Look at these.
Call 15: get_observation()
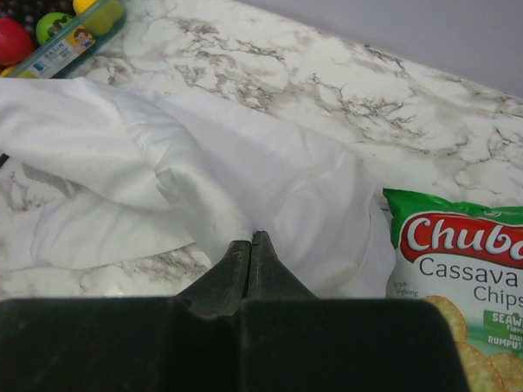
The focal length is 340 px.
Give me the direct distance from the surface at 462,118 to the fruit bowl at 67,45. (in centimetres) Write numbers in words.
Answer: Sixty-seven centimetres
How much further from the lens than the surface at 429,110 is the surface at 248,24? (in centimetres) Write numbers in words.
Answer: Thirteen centimetres
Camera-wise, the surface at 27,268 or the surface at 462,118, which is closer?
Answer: The surface at 462,118
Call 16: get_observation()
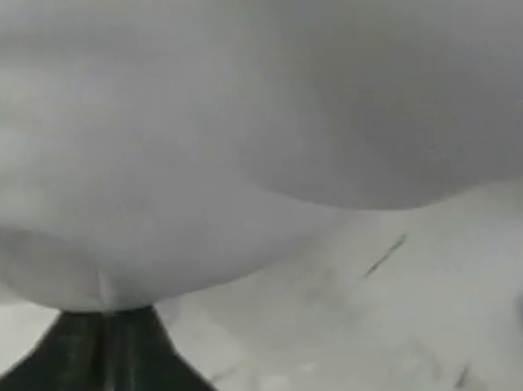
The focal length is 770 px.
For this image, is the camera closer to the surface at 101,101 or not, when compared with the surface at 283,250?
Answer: Yes
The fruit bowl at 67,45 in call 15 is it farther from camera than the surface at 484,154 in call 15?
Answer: Yes
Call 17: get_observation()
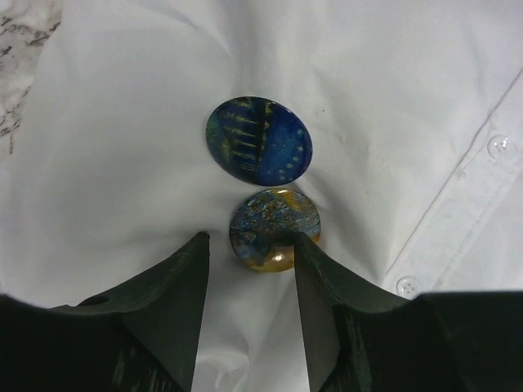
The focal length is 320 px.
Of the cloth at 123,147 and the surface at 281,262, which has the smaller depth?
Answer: The cloth at 123,147
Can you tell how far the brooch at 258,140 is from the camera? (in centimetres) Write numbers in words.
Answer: Thirteen centimetres
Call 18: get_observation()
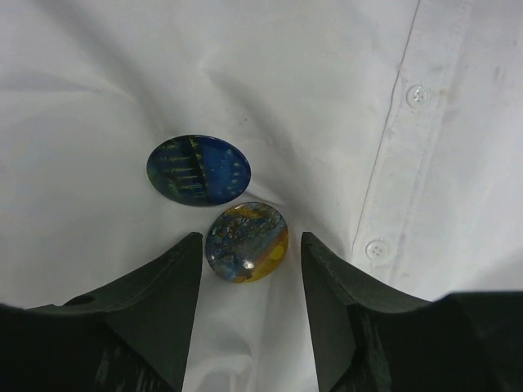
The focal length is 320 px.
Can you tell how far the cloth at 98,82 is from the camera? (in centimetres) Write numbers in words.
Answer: Twelve centimetres
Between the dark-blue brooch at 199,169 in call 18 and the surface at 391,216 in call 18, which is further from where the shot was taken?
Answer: The surface at 391,216 in call 18
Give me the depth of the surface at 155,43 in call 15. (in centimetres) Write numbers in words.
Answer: Sixty-five centimetres
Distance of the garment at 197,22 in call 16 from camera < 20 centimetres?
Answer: Yes
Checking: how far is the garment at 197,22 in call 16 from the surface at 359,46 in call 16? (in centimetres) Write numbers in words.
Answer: Three centimetres
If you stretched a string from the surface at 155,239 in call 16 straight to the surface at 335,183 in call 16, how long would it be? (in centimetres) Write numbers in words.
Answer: Three centimetres
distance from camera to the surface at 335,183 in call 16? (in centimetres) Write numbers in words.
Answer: Fourteen centimetres
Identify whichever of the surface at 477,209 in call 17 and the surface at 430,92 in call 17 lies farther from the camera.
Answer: The surface at 477,209 in call 17
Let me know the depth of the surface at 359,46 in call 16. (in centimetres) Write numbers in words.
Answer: Thirteen centimetres
